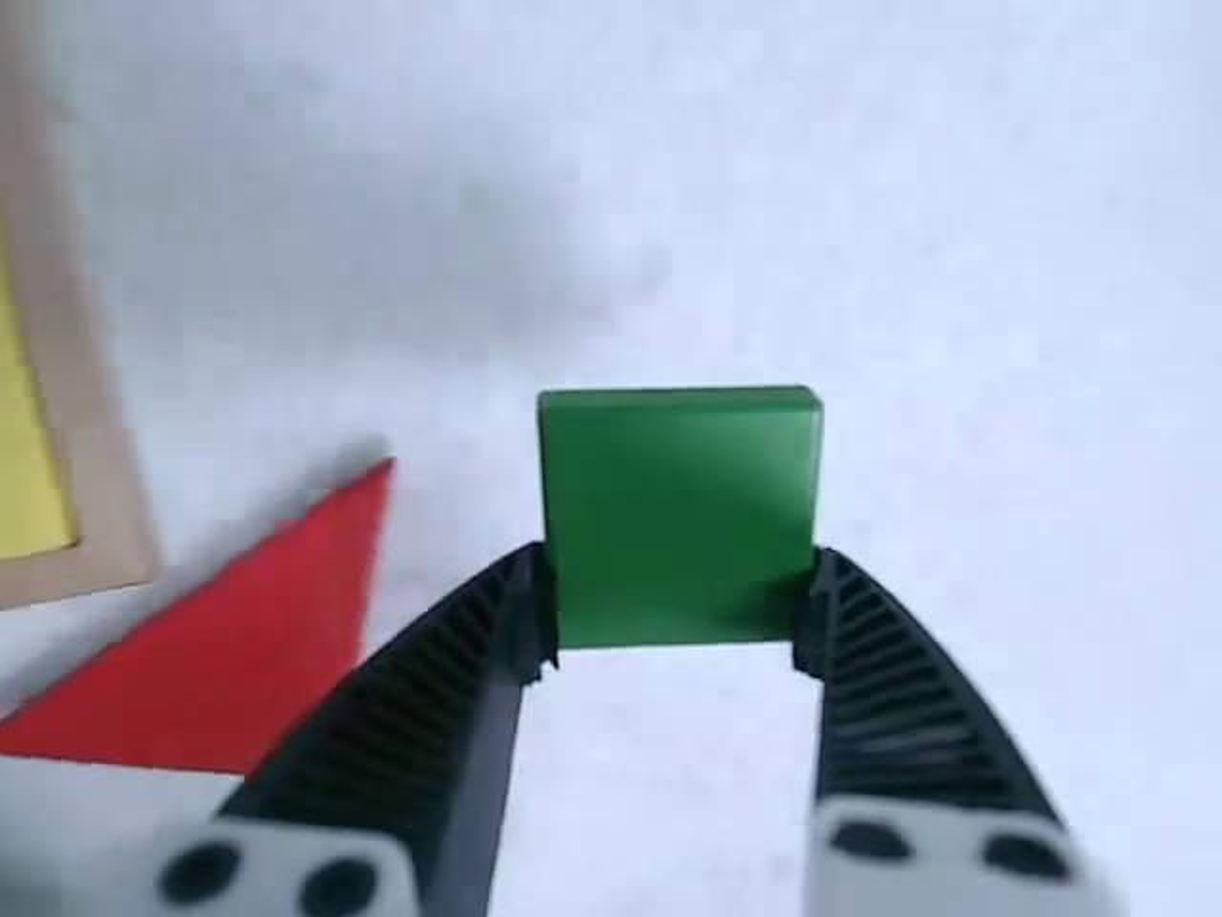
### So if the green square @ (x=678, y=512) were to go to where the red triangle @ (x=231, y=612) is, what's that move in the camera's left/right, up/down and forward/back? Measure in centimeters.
left 8.1 cm, down 2.1 cm and forward 4.1 cm

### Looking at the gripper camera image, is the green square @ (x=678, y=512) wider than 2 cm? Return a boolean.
true

